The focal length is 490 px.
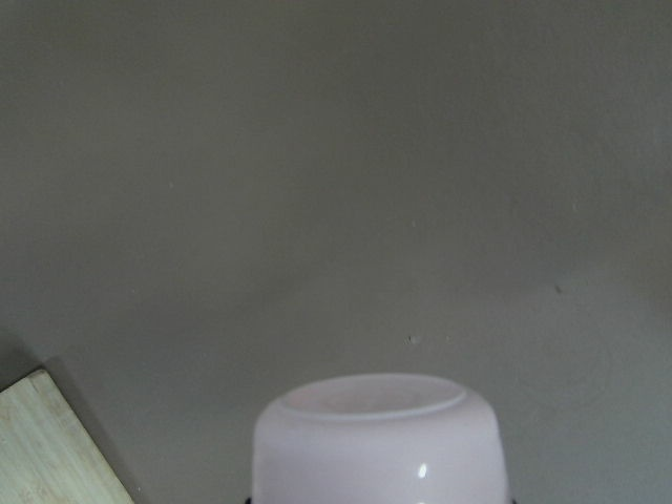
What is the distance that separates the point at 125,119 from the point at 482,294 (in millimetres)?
254

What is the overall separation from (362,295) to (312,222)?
5.7 cm

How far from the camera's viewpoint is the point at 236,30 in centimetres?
29.7

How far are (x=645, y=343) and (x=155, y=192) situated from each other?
32.1 cm

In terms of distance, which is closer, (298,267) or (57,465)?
(298,267)

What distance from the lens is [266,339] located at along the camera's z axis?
0.324 meters

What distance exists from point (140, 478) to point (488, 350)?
0.263 metres

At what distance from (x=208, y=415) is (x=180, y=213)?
140mm

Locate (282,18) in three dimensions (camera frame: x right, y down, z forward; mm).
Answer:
(-33, -140, 293)

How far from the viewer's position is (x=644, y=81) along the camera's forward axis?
273 millimetres

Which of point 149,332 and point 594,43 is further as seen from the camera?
point 149,332

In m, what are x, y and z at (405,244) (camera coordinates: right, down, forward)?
(0.043, -0.004, 0.303)

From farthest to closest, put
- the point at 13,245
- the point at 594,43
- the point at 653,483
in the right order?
the point at 13,245 → the point at 653,483 → the point at 594,43

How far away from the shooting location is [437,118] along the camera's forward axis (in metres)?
0.291

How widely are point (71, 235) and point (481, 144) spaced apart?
275 mm

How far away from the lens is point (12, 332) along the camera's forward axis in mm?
347

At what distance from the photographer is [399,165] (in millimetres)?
297

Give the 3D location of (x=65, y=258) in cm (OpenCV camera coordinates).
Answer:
(-18.7, 0.6, 33.4)

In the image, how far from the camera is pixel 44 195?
32.9 centimetres

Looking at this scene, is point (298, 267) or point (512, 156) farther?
point (298, 267)

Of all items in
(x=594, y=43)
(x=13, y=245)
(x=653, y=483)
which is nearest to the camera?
(x=594, y=43)

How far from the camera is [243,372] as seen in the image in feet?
1.079

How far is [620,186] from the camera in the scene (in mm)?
283
